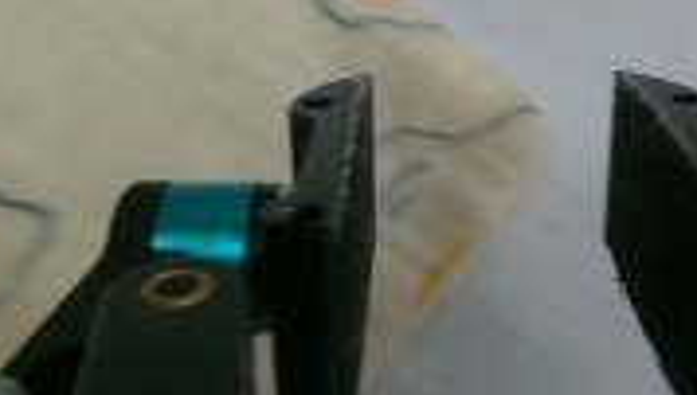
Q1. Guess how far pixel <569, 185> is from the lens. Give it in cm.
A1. It's 13.8cm away.

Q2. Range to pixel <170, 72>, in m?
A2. 0.130m, roughly.

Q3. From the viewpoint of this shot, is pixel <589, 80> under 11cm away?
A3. Nope.

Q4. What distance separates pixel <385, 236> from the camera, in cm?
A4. 13.3cm.

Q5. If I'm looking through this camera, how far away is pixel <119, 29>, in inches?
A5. Its depth is about 5.3in.

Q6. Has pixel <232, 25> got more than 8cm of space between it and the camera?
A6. Yep.

